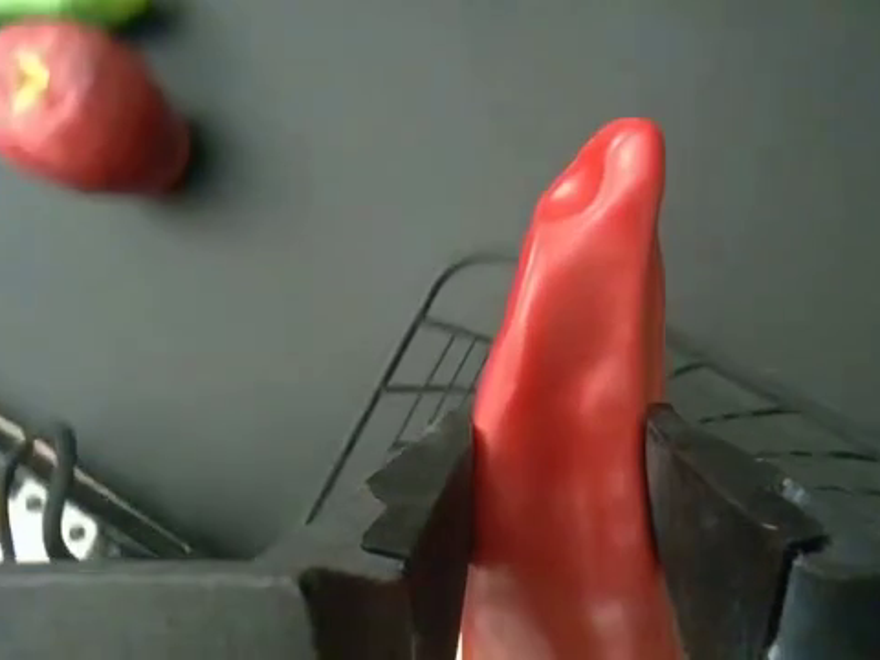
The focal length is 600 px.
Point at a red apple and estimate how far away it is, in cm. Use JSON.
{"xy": [79, 121], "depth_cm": 25.7}
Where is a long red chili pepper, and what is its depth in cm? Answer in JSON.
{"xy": [565, 593], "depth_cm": 9.3}
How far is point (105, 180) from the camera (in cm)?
27.9
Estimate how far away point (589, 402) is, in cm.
9.3
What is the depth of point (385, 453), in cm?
31.5
